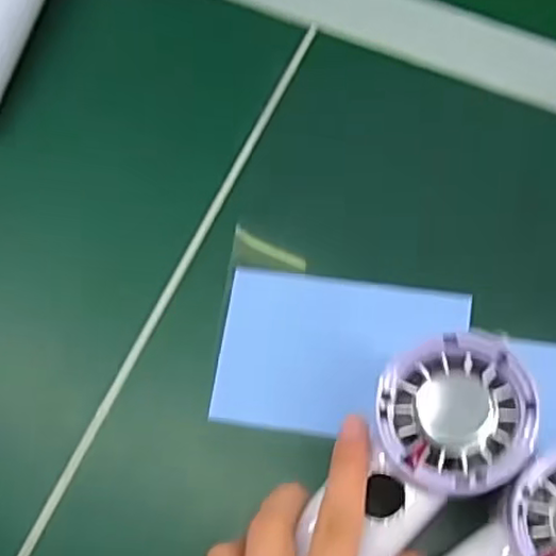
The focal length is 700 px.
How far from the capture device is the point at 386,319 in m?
0.360

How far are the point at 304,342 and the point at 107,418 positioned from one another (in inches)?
4.12

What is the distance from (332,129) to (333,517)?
0.918 feet

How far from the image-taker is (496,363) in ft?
0.915

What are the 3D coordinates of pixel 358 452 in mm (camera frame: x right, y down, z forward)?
(33, 72, 277)

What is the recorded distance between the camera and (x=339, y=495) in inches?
10.47

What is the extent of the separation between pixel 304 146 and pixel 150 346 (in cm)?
18.9

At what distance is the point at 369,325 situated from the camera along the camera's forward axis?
0.360 metres

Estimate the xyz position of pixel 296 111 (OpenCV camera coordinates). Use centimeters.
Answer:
(1.1, -9.9, 46.4)

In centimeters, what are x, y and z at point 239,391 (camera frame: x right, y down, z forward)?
(-1.9, 5.8, 34.1)

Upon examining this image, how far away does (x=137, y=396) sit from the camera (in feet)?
1.119

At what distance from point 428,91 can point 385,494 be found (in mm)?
271

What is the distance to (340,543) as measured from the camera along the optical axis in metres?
0.256

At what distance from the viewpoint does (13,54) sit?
0.416 meters

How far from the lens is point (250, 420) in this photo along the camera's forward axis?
335mm

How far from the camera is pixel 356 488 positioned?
0.884ft
